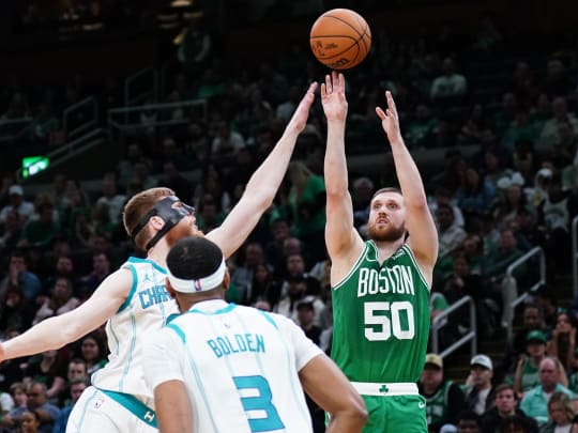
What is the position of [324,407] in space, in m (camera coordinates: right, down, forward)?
(0.13, 0.72, 5.38)

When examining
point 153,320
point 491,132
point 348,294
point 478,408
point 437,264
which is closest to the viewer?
point 153,320

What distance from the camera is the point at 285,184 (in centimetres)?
1977

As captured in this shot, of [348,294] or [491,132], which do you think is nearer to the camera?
[348,294]

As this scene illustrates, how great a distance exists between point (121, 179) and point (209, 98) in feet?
8.40

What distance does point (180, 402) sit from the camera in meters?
5.22

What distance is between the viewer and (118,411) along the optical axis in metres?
7.39

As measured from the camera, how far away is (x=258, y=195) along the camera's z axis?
746cm

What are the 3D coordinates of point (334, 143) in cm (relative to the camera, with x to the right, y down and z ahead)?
(27, -43, 856)

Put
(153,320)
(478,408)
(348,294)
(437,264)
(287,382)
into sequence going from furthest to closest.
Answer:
1. (437,264)
2. (478,408)
3. (348,294)
4. (153,320)
5. (287,382)

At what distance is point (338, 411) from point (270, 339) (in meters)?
0.37

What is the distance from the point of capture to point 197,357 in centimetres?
531

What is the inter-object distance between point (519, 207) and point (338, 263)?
925 cm

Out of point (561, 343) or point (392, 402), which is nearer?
point (392, 402)

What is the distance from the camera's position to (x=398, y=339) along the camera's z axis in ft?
28.3

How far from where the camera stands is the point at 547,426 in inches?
528

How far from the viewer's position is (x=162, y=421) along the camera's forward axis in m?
5.19

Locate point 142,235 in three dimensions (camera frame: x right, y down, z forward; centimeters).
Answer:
(-76, 10, 748)

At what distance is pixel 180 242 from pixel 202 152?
18.0 meters

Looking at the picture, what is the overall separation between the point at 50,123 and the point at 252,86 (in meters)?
4.81

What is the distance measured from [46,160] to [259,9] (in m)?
5.49

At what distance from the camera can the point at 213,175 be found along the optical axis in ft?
68.2

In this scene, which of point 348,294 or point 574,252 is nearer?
point 348,294
